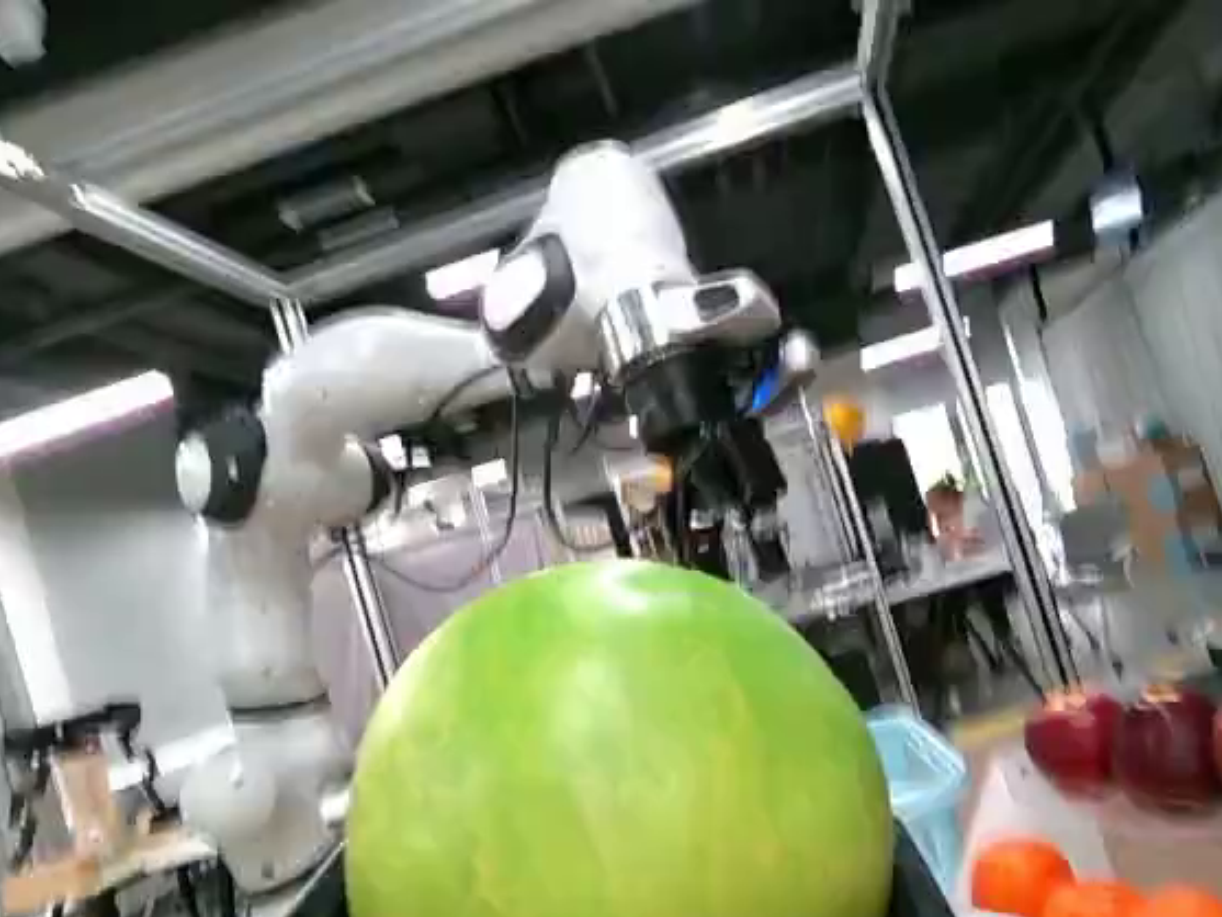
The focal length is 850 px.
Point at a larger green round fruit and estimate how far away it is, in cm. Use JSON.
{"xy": [621, 821], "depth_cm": 9.8}
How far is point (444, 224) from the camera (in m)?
1.62
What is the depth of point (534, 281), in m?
0.58
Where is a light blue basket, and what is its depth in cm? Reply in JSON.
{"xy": [929, 821], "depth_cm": 74.9}
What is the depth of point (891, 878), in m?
0.12
